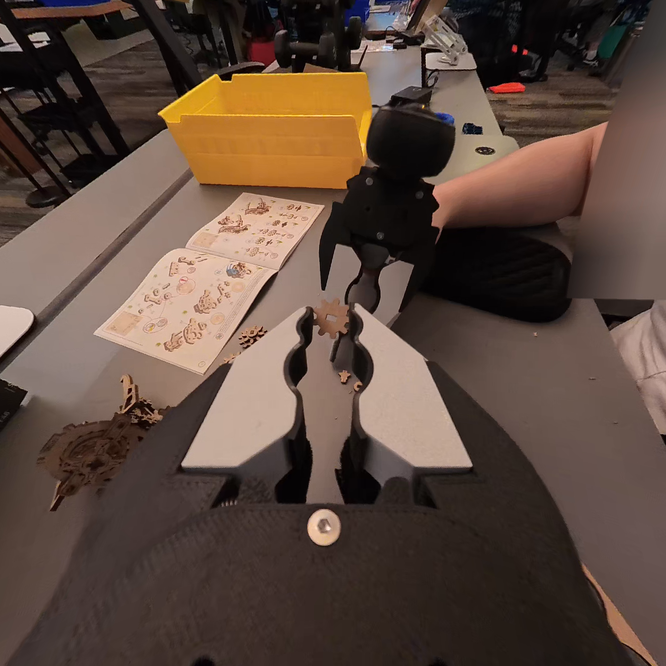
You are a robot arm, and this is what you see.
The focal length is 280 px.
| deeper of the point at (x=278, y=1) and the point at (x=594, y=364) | The point at (x=278, y=1) |
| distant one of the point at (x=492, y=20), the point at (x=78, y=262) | The point at (x=492, y=20) |
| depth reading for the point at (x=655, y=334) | 28 cm |
